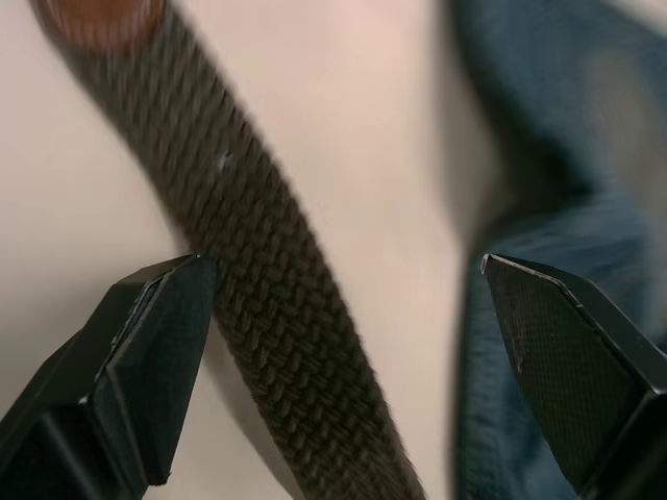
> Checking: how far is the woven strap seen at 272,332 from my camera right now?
10.7cm
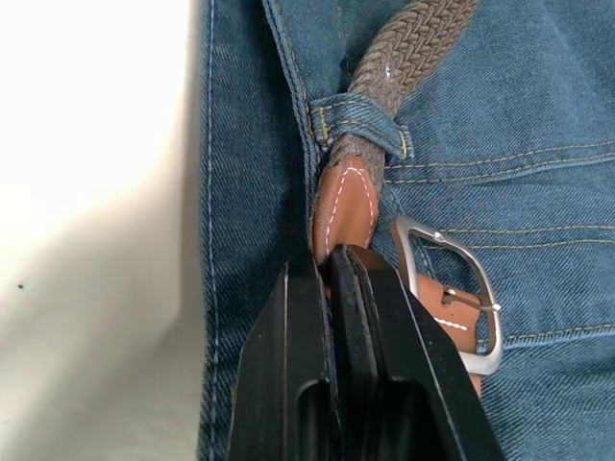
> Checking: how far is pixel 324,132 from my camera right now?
9.9cm
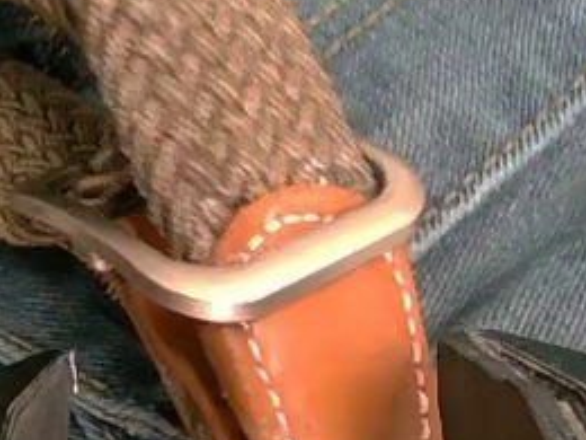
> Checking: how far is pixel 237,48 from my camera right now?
10.0cm
